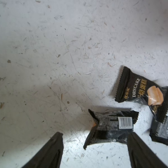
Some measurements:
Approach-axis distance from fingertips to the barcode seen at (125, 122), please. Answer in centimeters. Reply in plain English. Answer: Along the tool axis, the barcode seen at (125, 122) sits beyond the tool tip by 3.5 centimeters.
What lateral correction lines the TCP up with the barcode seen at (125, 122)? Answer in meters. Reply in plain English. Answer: With respect to the gripper tips, the lateral displacement of the barcode seen at (125, 122) is 0.043 meters to the right.
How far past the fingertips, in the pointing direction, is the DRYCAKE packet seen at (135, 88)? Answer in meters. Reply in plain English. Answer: Looking down the gripper's axis, the fingertips are behind the DRYCAKE packet seen at (135, 88) by 0.056 meters.
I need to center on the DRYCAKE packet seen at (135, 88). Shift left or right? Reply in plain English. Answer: With respect to the fingers, the DRYCAKE packet seen at (135, 88) is located on the right.
